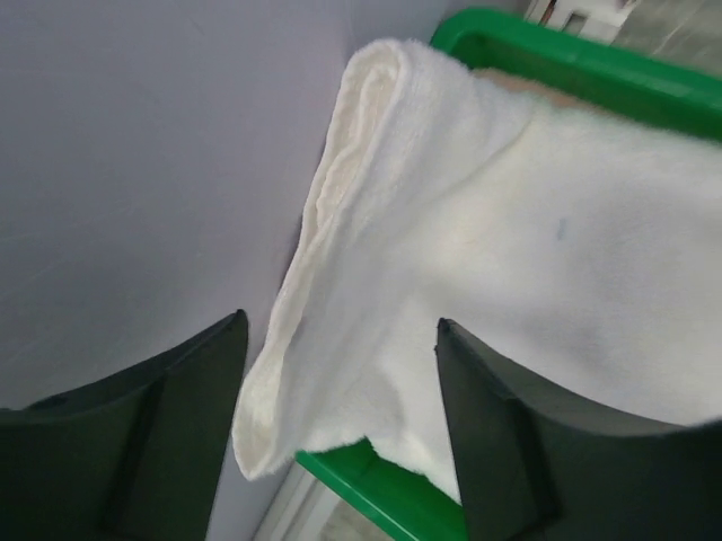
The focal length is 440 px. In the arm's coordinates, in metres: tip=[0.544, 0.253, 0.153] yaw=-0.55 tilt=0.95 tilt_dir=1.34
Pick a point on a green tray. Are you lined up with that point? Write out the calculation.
Green tray: at (656, 92)
Where the gripper would land if lowered straight down: (400, 311)
Gap right in the image ~ 0.101 m
Gap up in the image ~ 0.089 m
Image right, in the arm's axes = (cos(yaw), sin(yaw)) = (cos(-0.55), sin(-0.55)) = (0.853, -0.523)
Image up, in the arm's axes = (-sin(yaw), cos(yaw)) = (0.523, 0.853)
Move = gap right * image right + gap up * image up = 0.101 * (0.853, -0.523) + 0.089 * (0.523, 0.853) = (0.133, 0.023) m
Goal = tip + move = (0.544, 0.253) + (0.133, 0.023) = (0.677, 0.276) m
Distance to move = sqrt(0.133**2 + 0.023**2) = 0.135 m
Lined up (within 0.02 m)? 0.135 >= 0.02, so no
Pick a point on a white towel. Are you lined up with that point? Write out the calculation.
White towel: at (557, 230)
Where the gripper would land if lowered straight down: (400, 311)
Gap right in the image ~ 0.066 m
Gap up in the image ~ 0.037 m
Image right, in the arm's axes = (cos(yaw), sin(yaw)) = (cos(-0.55), sin(-0.55)) = (0.853, -0.523)
Image up, in the arm's axes = (-sin(yaw), cos(yaw)) = (0.523, 0.853)
Move = gap right * image right + gap up * image up = 0.066 * (0.853, -0.523) + 0.037 * (0.523, 0.853) = (0.076, -0.003) m
Goal = tip + move = (0.544, 0.253) + (0.076, -0.003) = (0.620, 0.250) m
Distance to move = sqrt(0.076**2 + (-0.003)**2) = 0.076 m
Lined up (within 0.02 m)? 0.076 >= 0.02, so no
